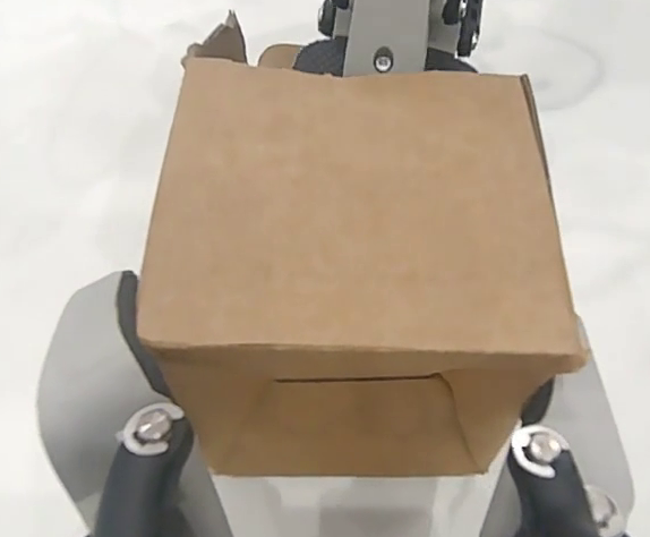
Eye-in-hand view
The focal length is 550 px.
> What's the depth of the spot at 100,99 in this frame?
9.9 inches
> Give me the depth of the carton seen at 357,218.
4.0 inches
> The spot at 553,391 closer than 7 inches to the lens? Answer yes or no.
yes
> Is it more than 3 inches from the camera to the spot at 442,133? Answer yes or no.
yes
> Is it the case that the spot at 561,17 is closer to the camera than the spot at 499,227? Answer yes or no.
no
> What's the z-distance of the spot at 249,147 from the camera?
4.5 inches
